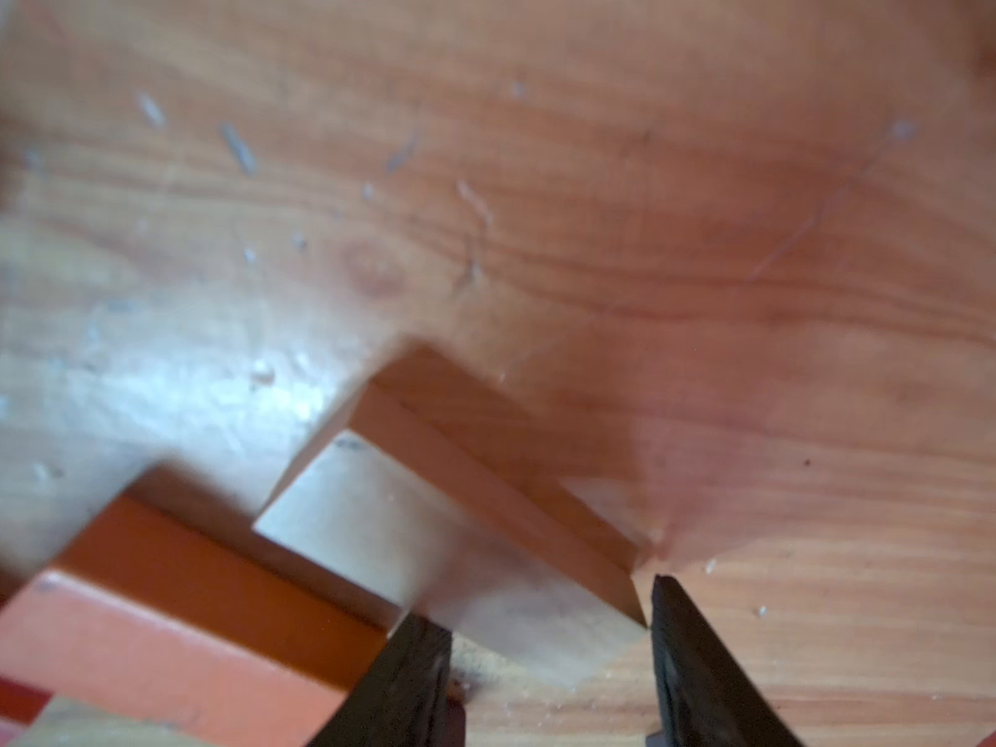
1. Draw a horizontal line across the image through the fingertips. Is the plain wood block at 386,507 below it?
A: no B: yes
A
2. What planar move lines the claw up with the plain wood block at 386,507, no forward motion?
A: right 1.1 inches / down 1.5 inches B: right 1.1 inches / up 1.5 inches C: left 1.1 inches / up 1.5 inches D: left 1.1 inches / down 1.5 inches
C
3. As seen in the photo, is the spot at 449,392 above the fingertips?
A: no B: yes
B
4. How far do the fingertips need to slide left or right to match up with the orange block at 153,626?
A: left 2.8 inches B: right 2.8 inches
A
